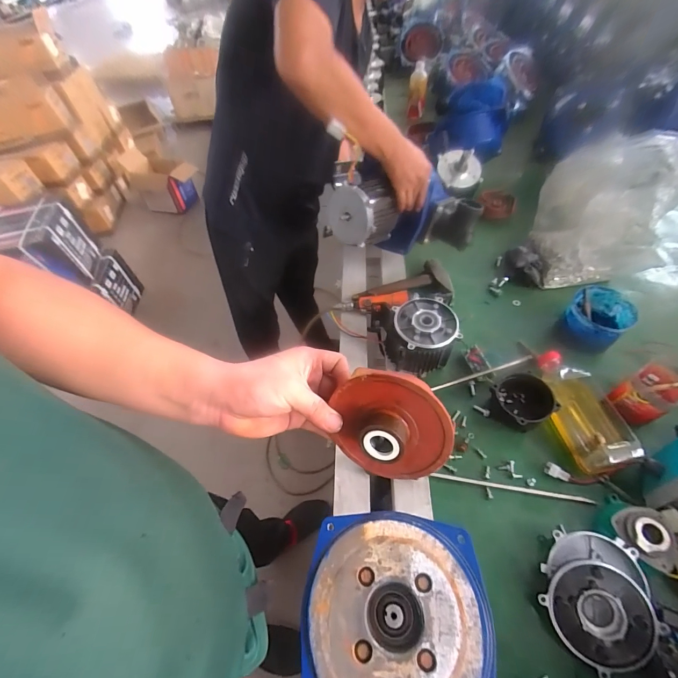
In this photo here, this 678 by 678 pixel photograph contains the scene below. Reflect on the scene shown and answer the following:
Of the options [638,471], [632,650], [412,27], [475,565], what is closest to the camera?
[475,565]

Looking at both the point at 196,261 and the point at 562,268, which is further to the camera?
the point at 196,261

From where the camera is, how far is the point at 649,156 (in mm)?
759

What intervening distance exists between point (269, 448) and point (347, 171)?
1.07 m

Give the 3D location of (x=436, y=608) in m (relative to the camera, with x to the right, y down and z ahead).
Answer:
(0.106, 0.294, 0.372)

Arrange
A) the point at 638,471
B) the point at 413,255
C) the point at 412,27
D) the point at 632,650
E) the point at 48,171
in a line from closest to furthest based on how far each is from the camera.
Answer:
the point at 632,650
the point at 638,471
the point at 413,255
the point at 412,27
the point at 48,171

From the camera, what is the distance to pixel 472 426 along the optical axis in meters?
0.65

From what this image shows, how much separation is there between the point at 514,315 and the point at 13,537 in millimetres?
869

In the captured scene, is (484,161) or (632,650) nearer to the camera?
(632,650)

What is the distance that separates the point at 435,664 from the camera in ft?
1.14

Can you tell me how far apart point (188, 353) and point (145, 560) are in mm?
167

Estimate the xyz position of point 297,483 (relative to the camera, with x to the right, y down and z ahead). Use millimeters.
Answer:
(-161, 559, 1321)

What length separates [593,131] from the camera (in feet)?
3.30

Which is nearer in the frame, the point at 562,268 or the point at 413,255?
the point at 562,268

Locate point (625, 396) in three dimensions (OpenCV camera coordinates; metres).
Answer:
(0.501, 0.101, 0.598)

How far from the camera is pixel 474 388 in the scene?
67.9 centimetres

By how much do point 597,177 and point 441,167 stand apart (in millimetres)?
361

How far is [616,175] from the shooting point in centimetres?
78.6

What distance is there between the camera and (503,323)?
81.2 cm

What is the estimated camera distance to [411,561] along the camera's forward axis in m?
0.40

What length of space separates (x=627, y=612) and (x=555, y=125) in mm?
1187

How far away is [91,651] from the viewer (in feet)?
0.63

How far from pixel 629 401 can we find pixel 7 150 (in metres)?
3.04
